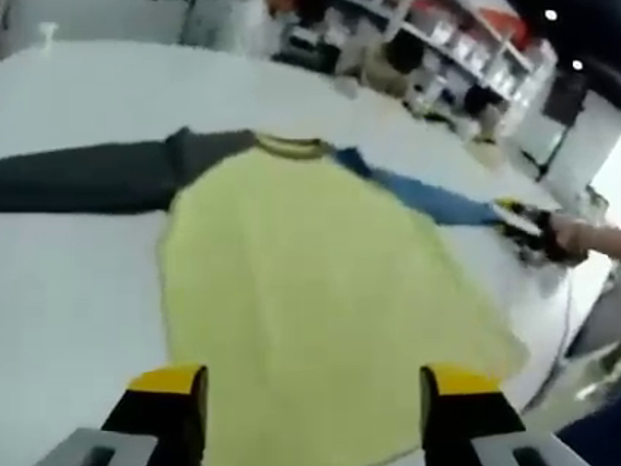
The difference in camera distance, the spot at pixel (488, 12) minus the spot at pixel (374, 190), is 235.1 cm.
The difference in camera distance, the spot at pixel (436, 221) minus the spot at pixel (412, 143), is -32.9 cm.
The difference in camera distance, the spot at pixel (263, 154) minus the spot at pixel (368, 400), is 22.7 cm.
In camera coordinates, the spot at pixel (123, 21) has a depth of 175.3 cm.
